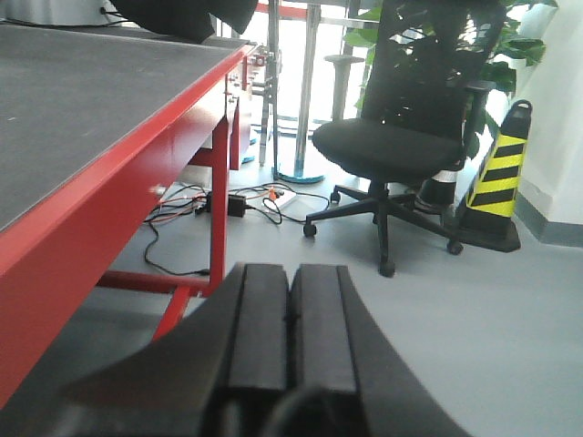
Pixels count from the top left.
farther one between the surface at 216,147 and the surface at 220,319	the surface at 216,147
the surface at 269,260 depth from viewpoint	5.6 ft
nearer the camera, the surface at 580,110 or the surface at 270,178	the surface at 580,110
